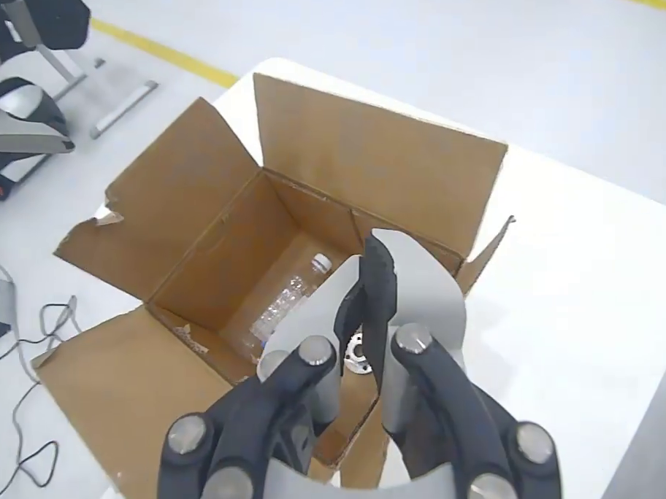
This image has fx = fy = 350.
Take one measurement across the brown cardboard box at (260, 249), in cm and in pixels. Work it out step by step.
Real size ≈ 42.4 cm
Opposite edges: (59, 404), (427, 122)
Apparent size = sqrt((427 - 59)^2 + (404 - 122)^2) = 464 px
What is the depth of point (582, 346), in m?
0.44
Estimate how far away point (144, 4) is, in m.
2.52
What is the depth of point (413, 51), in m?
1.71
